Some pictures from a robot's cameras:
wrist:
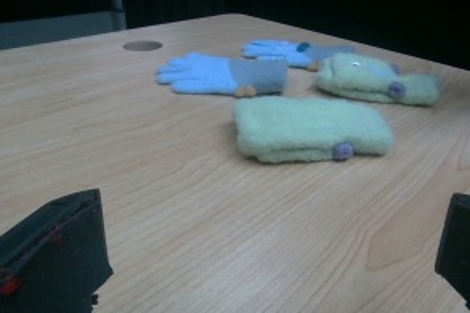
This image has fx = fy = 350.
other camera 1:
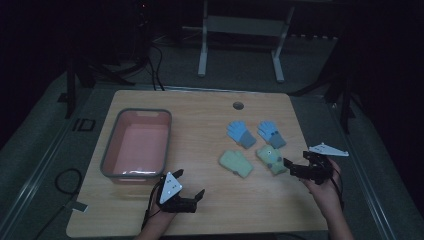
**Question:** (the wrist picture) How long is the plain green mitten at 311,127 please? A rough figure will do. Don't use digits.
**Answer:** Eleven centimetres

